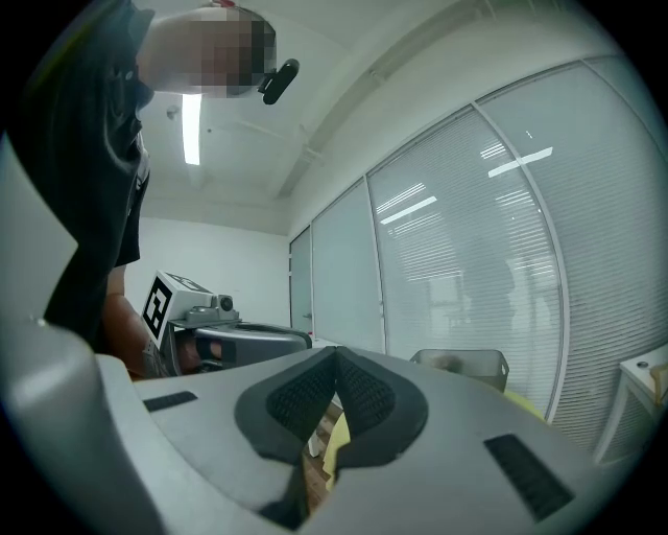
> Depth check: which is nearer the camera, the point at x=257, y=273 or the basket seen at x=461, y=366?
basket seen at x=461, y=366
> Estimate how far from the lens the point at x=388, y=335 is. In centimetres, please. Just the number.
111.0
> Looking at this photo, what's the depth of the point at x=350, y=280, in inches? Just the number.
58.9
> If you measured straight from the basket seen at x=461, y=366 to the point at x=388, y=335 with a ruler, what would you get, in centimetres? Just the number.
60.3
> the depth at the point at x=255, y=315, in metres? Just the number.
2.416
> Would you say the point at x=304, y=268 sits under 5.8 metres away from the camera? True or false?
True
